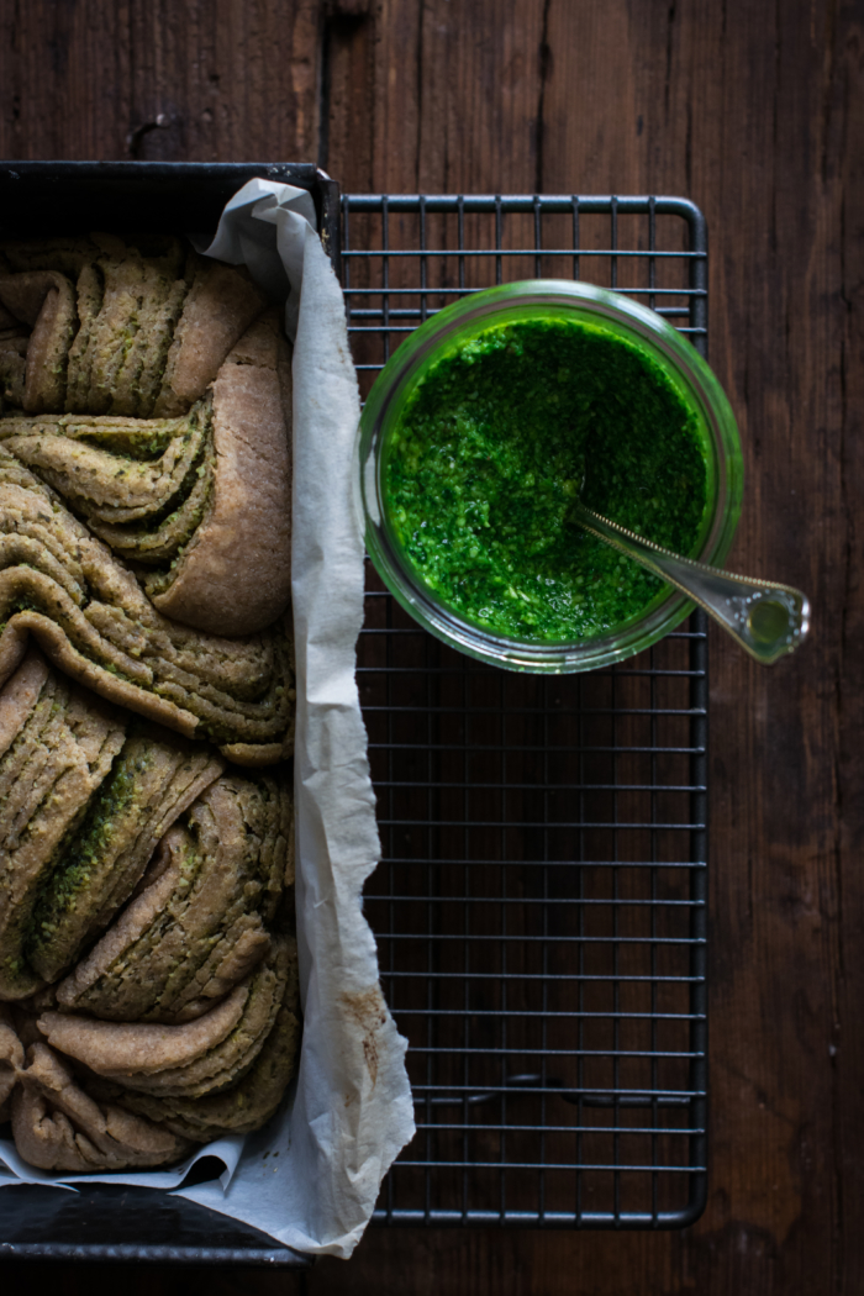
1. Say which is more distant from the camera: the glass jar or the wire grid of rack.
the wire grid of rack
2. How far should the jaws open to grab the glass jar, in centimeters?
10 cm
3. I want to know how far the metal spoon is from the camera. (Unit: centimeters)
28 cm
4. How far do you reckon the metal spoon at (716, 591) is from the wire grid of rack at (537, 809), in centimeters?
11 cm
